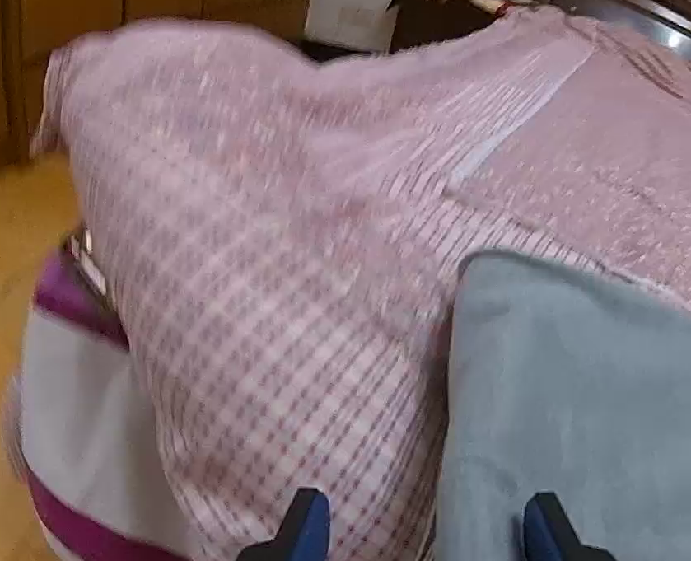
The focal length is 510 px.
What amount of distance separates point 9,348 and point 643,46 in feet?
6.487

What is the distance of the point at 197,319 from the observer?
0.531ft

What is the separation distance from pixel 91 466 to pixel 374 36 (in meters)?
2.474

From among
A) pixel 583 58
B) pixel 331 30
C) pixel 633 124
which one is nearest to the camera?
pixel 633 124

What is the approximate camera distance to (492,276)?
0.635ft

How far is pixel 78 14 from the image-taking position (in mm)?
1248

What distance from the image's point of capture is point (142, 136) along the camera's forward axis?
193mm

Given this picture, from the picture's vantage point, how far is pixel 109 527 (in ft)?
0.723

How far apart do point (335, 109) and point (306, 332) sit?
0.636 feet

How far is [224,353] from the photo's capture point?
158 millimetres

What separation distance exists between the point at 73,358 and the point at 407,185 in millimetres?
224

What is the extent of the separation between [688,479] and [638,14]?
85.02 inches

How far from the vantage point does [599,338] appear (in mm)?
167

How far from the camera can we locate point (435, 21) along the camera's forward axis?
1.733 m

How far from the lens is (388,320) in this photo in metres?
0.189

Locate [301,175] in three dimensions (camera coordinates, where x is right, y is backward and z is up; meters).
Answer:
(-0.021, -0.232, 0.049)

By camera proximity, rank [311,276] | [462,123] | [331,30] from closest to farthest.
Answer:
[311,276] → [462,123] → [331,30]

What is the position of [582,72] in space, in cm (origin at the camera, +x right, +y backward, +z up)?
(50.6, -98.4, 49.5)

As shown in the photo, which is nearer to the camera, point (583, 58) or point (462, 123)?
point (462, 123)

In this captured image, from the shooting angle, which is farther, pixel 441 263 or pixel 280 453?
pixel 441 263

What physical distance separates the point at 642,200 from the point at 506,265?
0.968 ft

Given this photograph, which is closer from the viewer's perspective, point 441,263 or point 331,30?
point 441,263

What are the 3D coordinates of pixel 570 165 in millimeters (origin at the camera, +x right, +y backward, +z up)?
(200, -424, 113)
